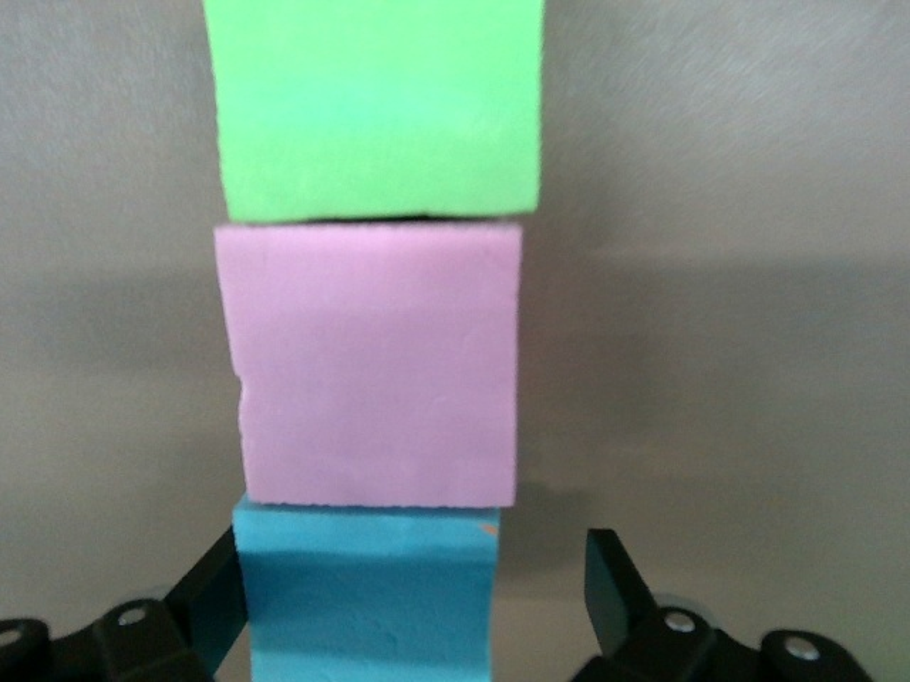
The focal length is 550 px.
Toward the green block at 364,107, the blue block at 364,596 must move in the image in this vertical direction: up.
The vertical direction in the picture that takes the green block at 364,107 to the pink block at 371,333 is down.
Horizontally, the blue block at 364,596 falls on this side of the gripper in the photo: left
